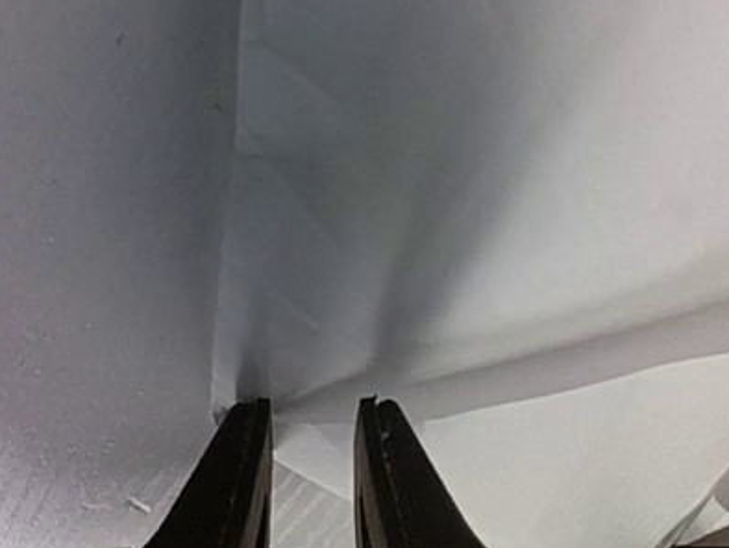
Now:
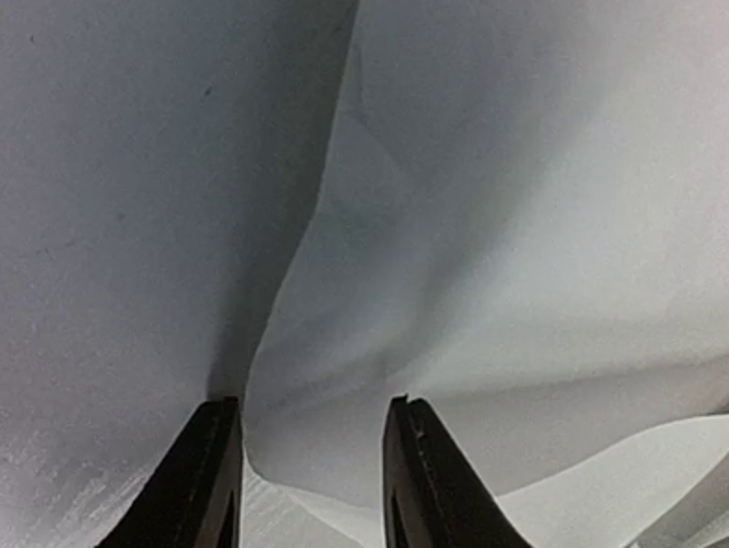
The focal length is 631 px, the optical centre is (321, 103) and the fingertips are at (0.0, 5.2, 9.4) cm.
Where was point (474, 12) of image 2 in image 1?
out of view
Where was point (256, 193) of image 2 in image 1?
[185, 141]
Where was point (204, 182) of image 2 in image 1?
[130, 135]
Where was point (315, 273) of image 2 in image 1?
[256, 218]
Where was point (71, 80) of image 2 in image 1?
out of view
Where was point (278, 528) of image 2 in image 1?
[295, 507]
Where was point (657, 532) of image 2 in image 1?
out of view
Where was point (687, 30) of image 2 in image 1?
out of view
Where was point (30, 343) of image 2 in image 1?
out of view
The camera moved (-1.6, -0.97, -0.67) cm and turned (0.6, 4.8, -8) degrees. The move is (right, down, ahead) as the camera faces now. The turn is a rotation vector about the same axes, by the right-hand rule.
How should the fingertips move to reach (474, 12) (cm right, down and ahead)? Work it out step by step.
Match in image 1: out of view, so can't triangulate
Depth by eye ≈ 9.3 cm
Right of the camera = (x − centre x) × depth / focal length = (474 − 321) × 9.3 / 631 = 2.3 cm
Down from the camera = (y − centre y) × depth / focal length = (12 − 103) × 9.3 / 631 = -1.3 cm
From the fingertips = (right, down, depth) − fingertips = (2.3, -1.3, 9.3) − (0.0, 5.2, 9.4) = (2.3, -6.5, -0.1) cm
Would the fingertips close on that exact spot? no
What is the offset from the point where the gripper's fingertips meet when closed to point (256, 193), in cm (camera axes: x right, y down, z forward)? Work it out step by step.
Match in image 1: (185, 141)
Lens distortion: small
Corrected for the turn = (185, 141) rotated by (-0.6, -4.8, 8) degrees = (124, 125)
Disparity in x = 124 − 256 = -132 px
Pixels from centre = 124 − 321 = -197 px
Depth = (focal length × move right − pixels from centre × move ahead) / disparity = (631 × (-1.6) − (-197) × (-0.67)) / (-132) = (-1009.6 − 131.99) / (-132) = -1141.59 / (-132) = 8.6 cm
Right of the camera = (x − centre x) × depth / focal length = (256 − 321) × 8.6 / 631 = -0.9 cm
Down from the camera = (y − centre y) × depth / focal length = (193 − 103) × 8.6 / 631 = 1.2 cm
From the fingertips = (right, down, depth) − fingertips = (-0.9, 1.2, 8.6) − (0.0, 5.2, 9.4) = (-0.9, -4.0, -0.8) cm
Would the fingertips close on that exact spot? no
